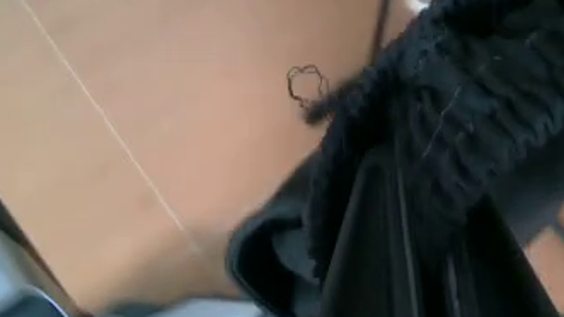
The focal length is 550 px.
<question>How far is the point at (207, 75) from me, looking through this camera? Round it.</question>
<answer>143 cm</answer>
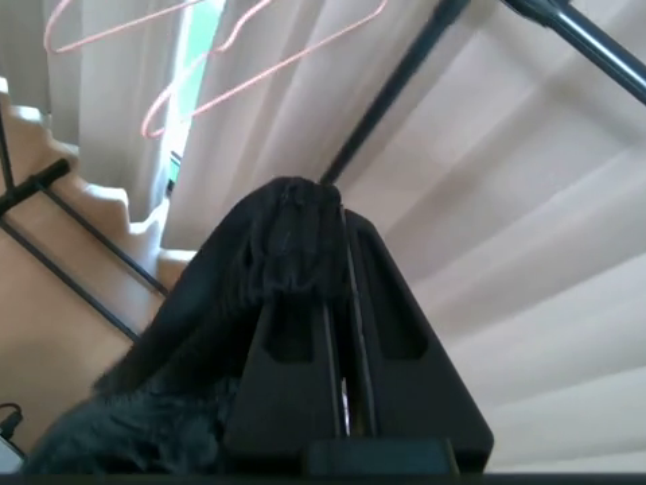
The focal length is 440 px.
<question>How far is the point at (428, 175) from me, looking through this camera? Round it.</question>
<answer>80 cm</answer>
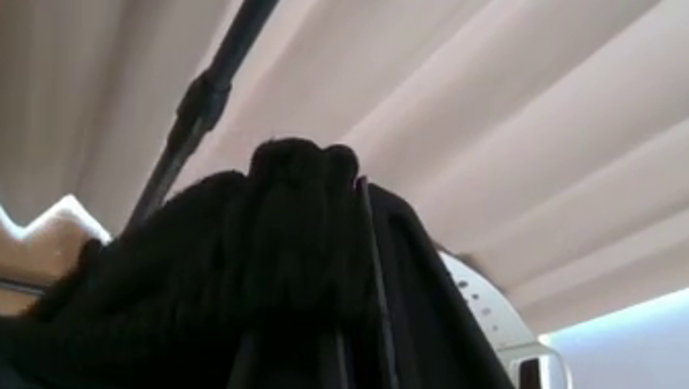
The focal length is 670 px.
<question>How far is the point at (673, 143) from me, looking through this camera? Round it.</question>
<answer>91 cm</answer>
